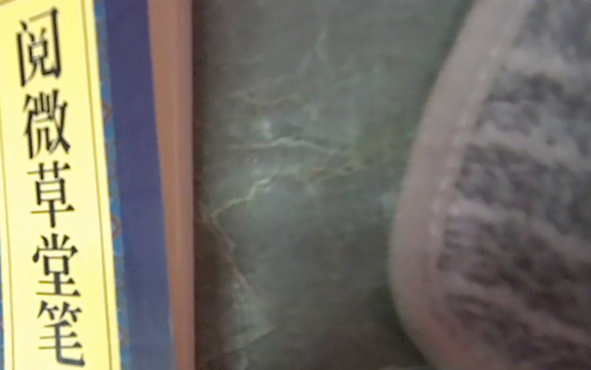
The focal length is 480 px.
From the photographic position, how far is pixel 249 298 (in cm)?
9.6

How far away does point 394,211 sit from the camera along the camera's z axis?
97mm

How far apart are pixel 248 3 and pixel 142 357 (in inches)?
2.74

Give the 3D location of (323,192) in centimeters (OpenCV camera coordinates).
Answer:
(0.4, 0.2, 9.8)

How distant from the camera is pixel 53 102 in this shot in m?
0.086

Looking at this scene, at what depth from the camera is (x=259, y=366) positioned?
0.094m

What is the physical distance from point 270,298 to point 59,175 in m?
0.047

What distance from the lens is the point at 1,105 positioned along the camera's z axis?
8.9 centimetres

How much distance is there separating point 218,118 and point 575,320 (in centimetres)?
6.9

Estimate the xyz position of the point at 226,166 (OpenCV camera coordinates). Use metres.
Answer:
(-0.014, -0.004, 0.100)

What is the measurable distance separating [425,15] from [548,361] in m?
0.059

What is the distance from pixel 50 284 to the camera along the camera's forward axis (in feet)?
0.276

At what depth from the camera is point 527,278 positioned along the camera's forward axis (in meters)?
0.094

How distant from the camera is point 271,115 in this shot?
10.1cm

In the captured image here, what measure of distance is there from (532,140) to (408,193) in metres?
0.020

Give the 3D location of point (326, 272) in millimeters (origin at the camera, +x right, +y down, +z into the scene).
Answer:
(5, 16, 96)

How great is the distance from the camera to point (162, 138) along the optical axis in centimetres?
8.4
